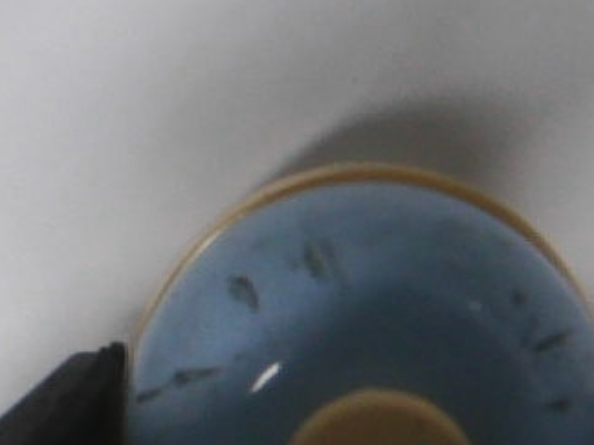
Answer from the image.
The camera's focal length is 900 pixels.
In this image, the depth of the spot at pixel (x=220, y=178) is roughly 6.0 in.
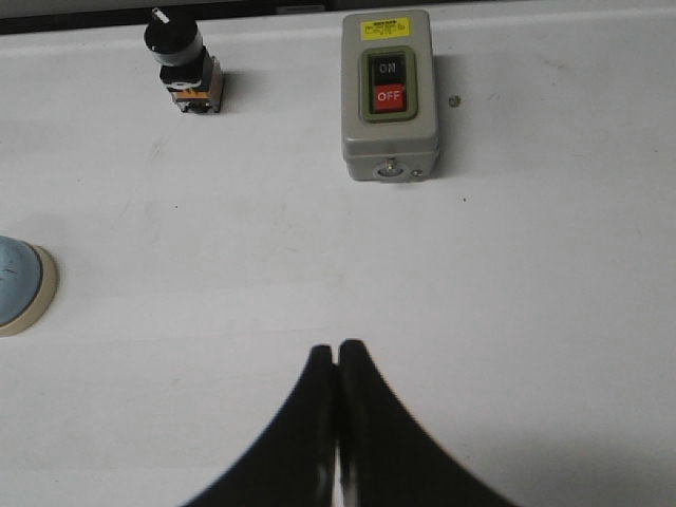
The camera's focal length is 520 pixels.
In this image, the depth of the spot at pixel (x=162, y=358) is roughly 12.5 in.
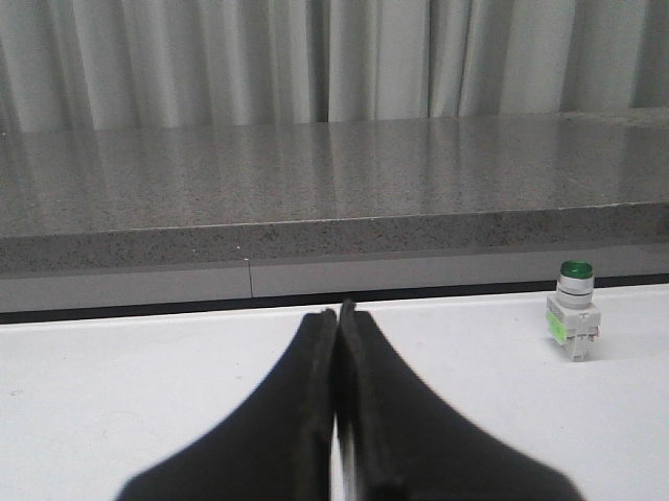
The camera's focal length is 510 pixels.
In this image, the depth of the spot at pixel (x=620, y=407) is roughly 15.0 in.
